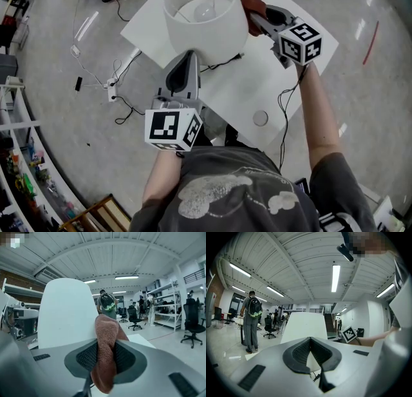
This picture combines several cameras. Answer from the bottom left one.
Identify whichever of the spot at (107, 267) and the spot at (87, 281) lies farther from the camera. spot at (87, 281)
How far is the spot at (139, 258) located from the spot at (132, 320)? In metres, please. 2.67
Has the spot at (123, 326) got more than 4 m of space between it and the camera? Write 1 for yes and 0 for no. 0
